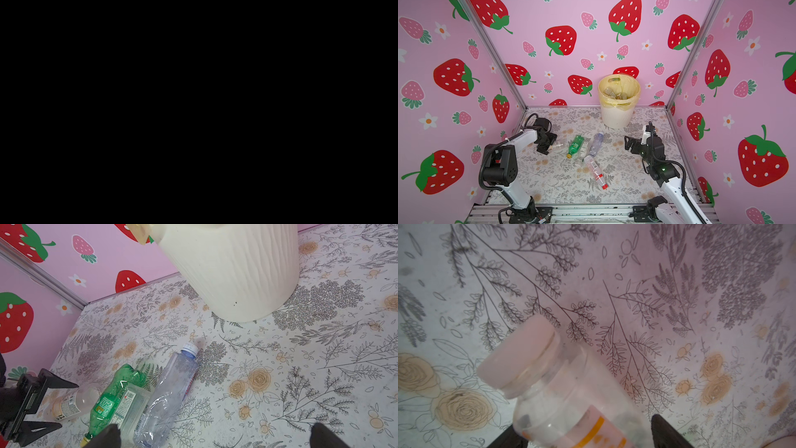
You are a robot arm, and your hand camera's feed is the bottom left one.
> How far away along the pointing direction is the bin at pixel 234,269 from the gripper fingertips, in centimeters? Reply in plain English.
Looking down the gripper's axis, the fingertips are behind the bin at pixel 234,269 by 23.3 cm.
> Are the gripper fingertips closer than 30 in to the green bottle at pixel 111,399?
Yes
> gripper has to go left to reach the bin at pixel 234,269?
No
